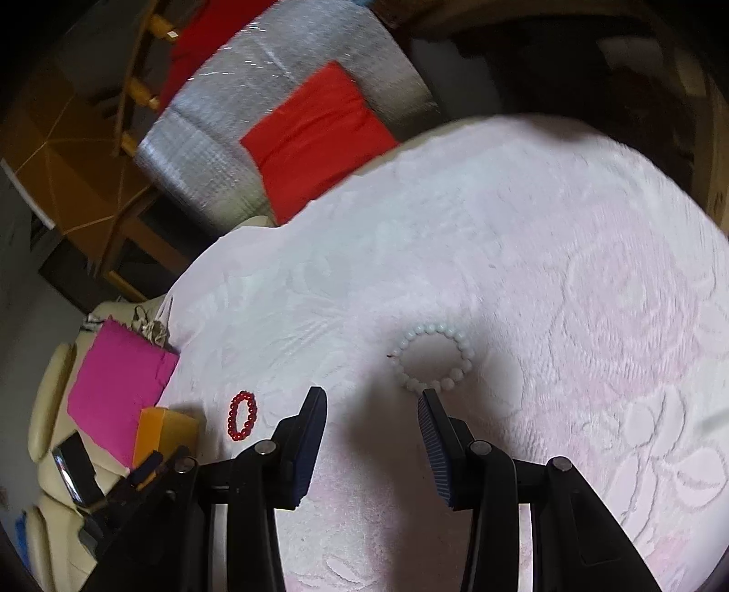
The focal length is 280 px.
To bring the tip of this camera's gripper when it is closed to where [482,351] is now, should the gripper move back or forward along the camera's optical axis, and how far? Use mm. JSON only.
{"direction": "forward", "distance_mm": 61}

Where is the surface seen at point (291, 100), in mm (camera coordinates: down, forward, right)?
(-672, 634, -234)

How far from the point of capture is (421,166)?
38.3 centimetres

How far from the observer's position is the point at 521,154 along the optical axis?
0.27m

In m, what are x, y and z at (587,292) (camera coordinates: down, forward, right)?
(-0.021, 0.157, 0.158)

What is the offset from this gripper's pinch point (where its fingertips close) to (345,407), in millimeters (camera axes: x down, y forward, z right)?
(35, 97, -20)

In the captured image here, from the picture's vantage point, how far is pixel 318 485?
197 mm

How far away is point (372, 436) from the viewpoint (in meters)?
0.20

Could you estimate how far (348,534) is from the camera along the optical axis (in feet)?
0.53

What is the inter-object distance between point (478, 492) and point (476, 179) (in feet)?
1.09

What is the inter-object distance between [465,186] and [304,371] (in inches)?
11.03

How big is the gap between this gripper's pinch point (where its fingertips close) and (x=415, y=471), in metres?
0.08

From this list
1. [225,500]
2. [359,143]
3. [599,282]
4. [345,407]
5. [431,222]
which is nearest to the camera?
[225,500]

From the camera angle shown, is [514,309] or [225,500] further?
[514,309]

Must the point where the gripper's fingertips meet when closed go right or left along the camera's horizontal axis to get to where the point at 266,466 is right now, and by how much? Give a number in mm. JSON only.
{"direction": "left", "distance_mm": 31}

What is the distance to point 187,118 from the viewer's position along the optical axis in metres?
0.63

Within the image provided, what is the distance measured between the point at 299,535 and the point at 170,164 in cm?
120.4

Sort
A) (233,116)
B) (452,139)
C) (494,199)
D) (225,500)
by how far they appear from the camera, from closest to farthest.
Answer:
(225,500), (494,199), (452,139), (233,116)

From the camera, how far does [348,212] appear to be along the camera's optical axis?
0.43 meters

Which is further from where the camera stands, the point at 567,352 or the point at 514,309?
the point at 514,309

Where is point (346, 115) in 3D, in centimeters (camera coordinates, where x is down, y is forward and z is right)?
(-55.3, 60.7, -6.0)

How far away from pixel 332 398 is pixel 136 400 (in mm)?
680

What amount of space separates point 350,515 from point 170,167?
121.1 cm

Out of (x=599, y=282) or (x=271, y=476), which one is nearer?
(x=271, y=476)

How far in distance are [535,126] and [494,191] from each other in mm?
188

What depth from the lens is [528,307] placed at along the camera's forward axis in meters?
0.18

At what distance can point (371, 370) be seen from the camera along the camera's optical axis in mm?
233
